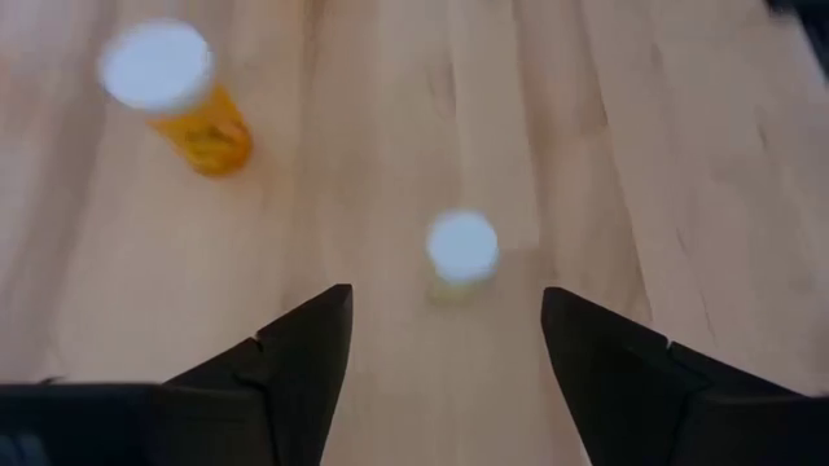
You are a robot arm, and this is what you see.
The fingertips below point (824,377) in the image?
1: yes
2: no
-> 2
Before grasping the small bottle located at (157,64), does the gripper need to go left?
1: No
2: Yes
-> 2
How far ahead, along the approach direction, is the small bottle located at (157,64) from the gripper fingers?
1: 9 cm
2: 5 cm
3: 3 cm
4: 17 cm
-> 1
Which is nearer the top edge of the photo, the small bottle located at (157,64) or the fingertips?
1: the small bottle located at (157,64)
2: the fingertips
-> 1
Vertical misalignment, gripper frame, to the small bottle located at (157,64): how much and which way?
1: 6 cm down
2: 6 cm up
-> 2
